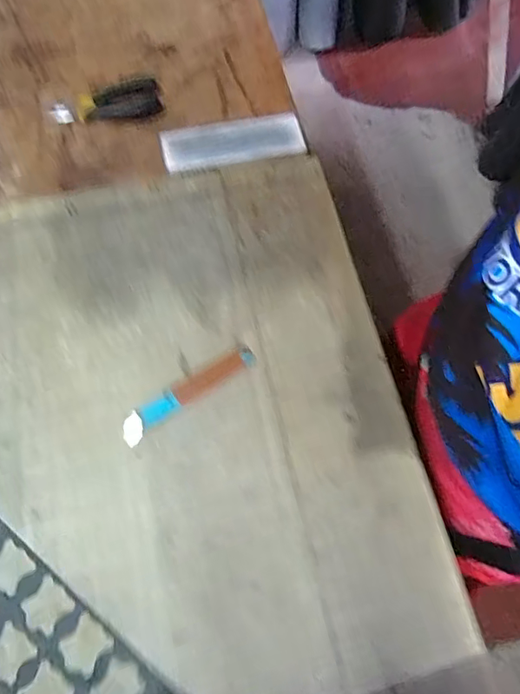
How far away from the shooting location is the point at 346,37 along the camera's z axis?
2.202m

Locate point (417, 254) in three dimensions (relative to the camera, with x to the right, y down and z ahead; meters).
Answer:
(0.522, -0.305, 1.690)

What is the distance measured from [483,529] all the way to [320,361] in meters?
0.222

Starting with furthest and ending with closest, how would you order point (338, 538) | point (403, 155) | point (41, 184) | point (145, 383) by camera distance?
point (403, 155) → point (41, 184) → point (145, 383) → point (338, 538)

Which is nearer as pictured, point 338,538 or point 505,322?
point 505,322

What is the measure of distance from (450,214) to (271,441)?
4.989 ft

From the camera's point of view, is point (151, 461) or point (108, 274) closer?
point (151, 461)

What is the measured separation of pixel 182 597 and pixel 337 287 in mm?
359

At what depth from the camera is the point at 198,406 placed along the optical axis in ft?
1.662

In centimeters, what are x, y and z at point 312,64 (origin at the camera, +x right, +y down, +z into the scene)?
(21.3, -114.8, 206.9)

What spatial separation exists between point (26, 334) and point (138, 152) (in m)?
0.321

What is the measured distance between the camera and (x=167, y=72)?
0.736 metres

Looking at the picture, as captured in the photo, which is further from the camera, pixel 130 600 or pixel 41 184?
pixel 41 184

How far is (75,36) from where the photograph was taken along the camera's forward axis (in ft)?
2.565

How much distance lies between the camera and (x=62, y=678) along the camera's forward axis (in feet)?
1.319

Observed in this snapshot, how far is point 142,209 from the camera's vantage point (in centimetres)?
60.9

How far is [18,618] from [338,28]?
2.430 metres

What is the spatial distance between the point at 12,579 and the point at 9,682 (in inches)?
3.11

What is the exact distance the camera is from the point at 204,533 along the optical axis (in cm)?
46.1

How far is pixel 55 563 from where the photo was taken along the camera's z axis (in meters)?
0.438

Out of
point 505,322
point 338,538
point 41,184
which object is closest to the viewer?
point 505,322

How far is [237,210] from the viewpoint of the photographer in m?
0.611

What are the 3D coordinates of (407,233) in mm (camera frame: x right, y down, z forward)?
(504, -388, 1739)
